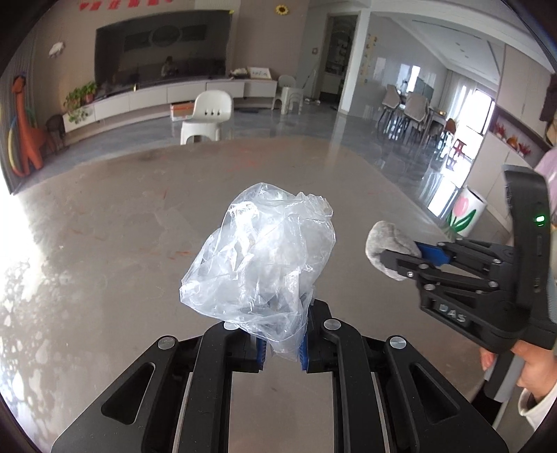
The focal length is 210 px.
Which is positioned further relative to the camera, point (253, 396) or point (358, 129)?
point (358, 129)

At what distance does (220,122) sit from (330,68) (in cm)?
411.0

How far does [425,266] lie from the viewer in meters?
0.14

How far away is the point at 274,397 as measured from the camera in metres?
0.14

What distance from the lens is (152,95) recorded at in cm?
171.2

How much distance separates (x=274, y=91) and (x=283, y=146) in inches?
98.45

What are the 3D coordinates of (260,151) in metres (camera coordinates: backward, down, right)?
(-0.476, -0.190, -0.045)

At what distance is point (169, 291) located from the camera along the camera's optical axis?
0.20m

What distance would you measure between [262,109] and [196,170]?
8.967ft

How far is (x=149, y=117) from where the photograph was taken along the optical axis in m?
1.95

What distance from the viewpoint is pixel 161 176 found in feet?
1.16

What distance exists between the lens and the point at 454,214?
3.724 feet

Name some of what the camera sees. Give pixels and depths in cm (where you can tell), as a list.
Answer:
- crumpled clear plastic bag (259, 258)
- grey counter (122, 227): 25.0 cm

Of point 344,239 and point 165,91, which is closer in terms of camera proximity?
point 344,239

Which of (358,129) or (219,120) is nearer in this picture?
(219,120)

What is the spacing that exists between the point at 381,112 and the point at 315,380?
4712mm

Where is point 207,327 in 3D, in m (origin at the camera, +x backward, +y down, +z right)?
(-0.179, 0.088, -0.068)

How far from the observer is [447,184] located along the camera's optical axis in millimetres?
1889
